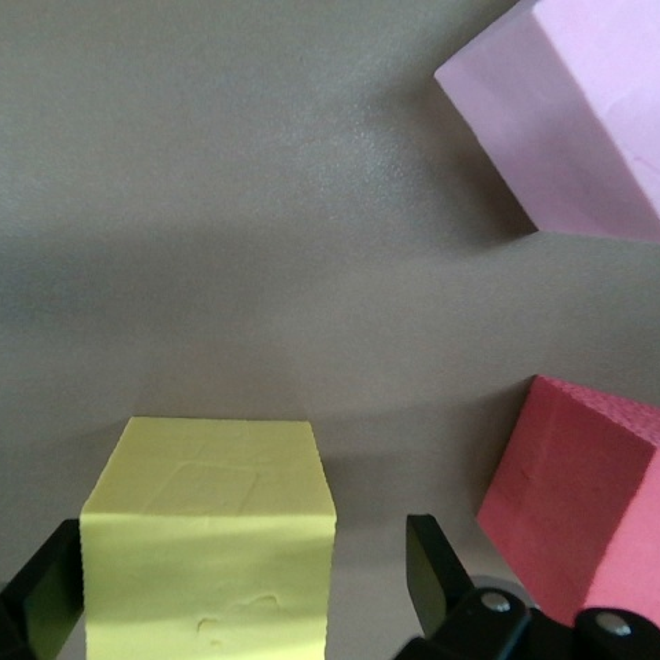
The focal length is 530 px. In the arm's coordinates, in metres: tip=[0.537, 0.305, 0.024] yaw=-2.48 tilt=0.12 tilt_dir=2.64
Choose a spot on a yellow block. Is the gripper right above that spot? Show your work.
Yellow block: at (205, 543)
Going straight down, the gripper lands at: (250, 525)
Offset right in the image ≈ -0.011 m
Offset up in the image ≈ 0.017 m, ignoring height (the point only appears below the landing spot because of the viewpoint)
Image right, in the arm's axes = (cos(yaw), sin(yaw)) = (cos(-2.48), sin(-2.48)) = (-0.789, -0.614)
Image up, in the arm's axes = (-sin(yaw), cos(yaw)) = (0.614, -0.789)
Move = offset right × image right + offset up × image up = -0.011 × (-0.789, -0.614) + 0.017 × (0.614, -0.789) = (0.019, -0.007) m
Goal = tip + move = (0.537, 0.305) + (0.019, -0.007) = (0.556, 0.298) m
Length of the move = √(0.019² + (-0.007)²) = 0.02025 m
Lined up (within 0.02 m)? 0.02025 ≥ 0.02, so no
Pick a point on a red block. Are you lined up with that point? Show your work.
Red block: at (612, 495)
Going straight down, the gripper lands at: (250, 525)
Offset right in the image ≈ 0.100 m
Offset up in the image ≈ 0.017 m
Image right, in the arm's axes = (cos(yaw), sin(yaw)) = (cos(-2.48), sin(-2.48)) = (-0.789, -0.614)
Image up, in the arm's axes = (-sin(yaw), cos(yaw)) = (0.614, -0.789)
Move = offset right × image right + offset up × image up = 0.100 × (-0.789, -0.614) + 0.017 × (0.614, -0.789) = (-0.068, -0.075) m
Goal = tip + move = (0.537, 0.305) + (-0.068, -0.075) = (0.469, 0.230) m
Length of the move = √((-0.068)² + (-0.075)²) = 0.101 m
Lined up (within 0.02 m)? 0.101 ≥ 0.02, so no
